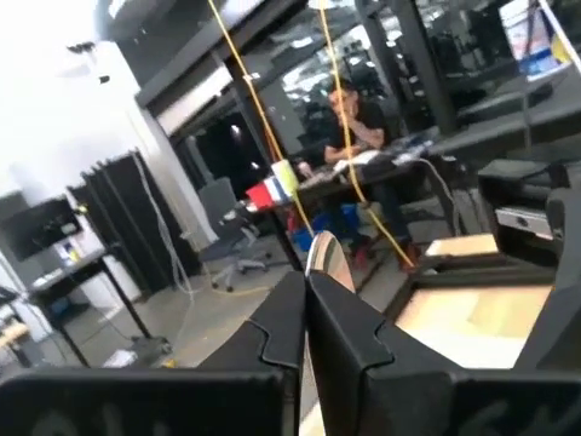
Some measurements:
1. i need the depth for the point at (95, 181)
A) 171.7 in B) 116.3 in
A
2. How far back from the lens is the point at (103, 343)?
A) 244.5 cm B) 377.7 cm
B
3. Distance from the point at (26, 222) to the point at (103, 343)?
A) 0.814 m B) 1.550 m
B
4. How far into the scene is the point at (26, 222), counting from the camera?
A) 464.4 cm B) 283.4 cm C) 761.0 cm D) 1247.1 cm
B
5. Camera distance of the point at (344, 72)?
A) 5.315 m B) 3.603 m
B
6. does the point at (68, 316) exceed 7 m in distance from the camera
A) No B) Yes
A
